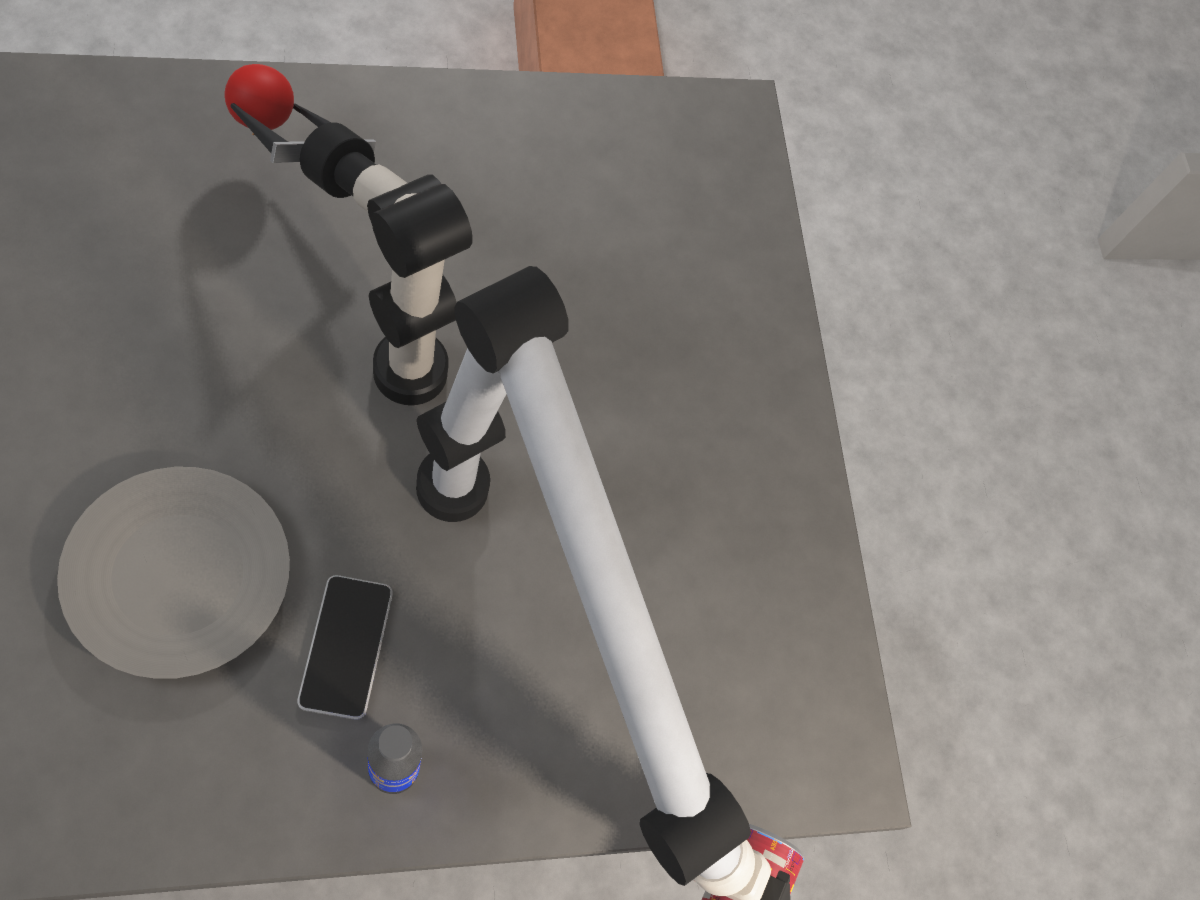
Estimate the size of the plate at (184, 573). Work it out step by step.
Real size ≈ 22.8 cm
Endpoints: (58, 573), (288, 573)
Size in pixels = 288 - 58 = 230 px
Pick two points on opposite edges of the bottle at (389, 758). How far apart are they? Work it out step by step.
Real size ≈ 4.8 cm
Endpoints: (368, 758), (420, 758)
Size in pixels = 420 - 368 = 52 px
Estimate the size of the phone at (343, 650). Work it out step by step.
Real size ≈ 14.4 cm
Endpoints: (329, 714), (360, 579)
Size in pixels = √((360 - 329)² + (714 - 579)²) = 139 px
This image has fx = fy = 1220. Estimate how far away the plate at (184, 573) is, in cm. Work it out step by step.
Depth = focal length · real size / size in pixels = 1220 · 22.8 / 230 = 120.9 cm
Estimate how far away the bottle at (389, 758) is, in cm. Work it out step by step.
Depth = focal length · real size / size in pixels = 1220 · 4.8 / 52 = 112.6 cm
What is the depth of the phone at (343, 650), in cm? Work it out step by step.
Depth = focal length · real size / size in pixels = 1220 · 14.4 / 139 = 126.4 cm
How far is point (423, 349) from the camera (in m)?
1.321
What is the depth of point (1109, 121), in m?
2.928
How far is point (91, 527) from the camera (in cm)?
127.2
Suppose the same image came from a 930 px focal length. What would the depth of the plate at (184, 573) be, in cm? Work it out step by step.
Depth = focal length · real size / size in pixels = 930 · 22.8 / 230 = 92.2 cm
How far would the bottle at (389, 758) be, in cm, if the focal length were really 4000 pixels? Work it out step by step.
Depth = focal length · real size / size in pixels = 4000 · 4.8 / 52 = 369.2 cm
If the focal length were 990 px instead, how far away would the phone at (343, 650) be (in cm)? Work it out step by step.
Depth = focal length · real size / size in pixels = 990 · 14.4 / 139 = 102.6 cm
